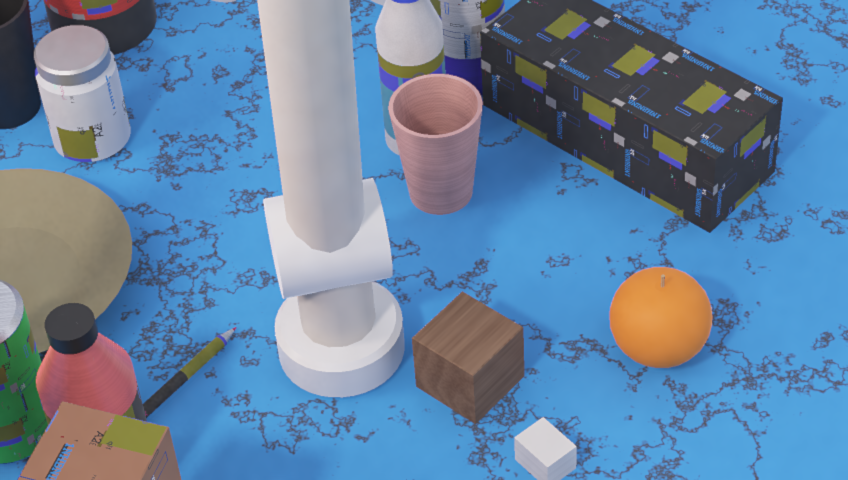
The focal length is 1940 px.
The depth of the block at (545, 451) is 1.26m.
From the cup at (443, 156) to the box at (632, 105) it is 0.14m.
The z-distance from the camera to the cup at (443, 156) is 1.39m.
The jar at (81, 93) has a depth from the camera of 1.44m.
